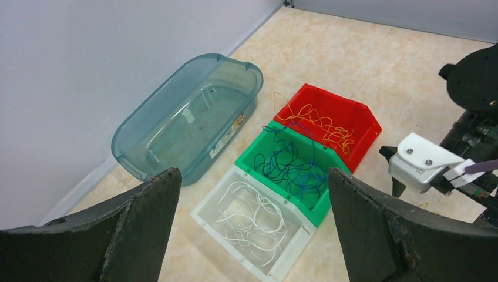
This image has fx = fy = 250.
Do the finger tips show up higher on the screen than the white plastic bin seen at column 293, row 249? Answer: yes
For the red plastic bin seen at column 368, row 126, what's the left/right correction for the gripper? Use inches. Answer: 9.0 inches to the right
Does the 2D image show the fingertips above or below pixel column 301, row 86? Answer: below
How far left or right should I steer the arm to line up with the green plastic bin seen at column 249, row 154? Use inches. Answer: 0.3 inches to the left
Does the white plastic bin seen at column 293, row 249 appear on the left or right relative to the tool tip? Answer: right
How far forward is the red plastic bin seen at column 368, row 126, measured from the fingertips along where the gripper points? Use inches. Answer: 10.5 inches
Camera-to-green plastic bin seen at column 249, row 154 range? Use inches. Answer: 19.0 inches
